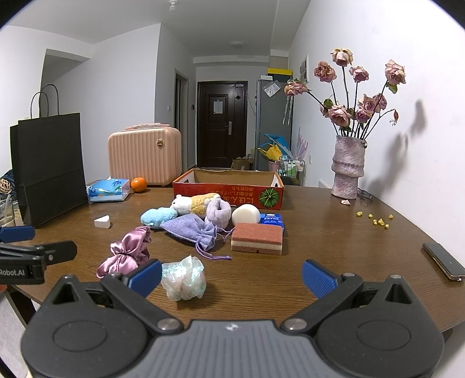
Query: So that the arms' paths don't cross, which object should the right-hand arm in the image handle, the blue packet at pixel [113, 189] or the lilac pouch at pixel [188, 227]?
Result: the lilac pouch
Query: If you packed items into a bag while scanning the picture left to right, would the blue packet at pixel [113, 189] go in after the rough mauve vase?
Result: no
Query: Which way, right or left, would the rough mauve vase travel in the picture if someone kicked it straight at the lilac pouch?
Result: left
Query: Sorting by position in the frame with the lowest in the image listed first, which of the rough mauve vase or the red-topped sponge comes first?
Result: the red-topped sponge
Query: Were the two exactly the same model, which would appear tinier in this gripper's view, the lilac pouch or the rough mauve vase?
Result: the rough mauve vase
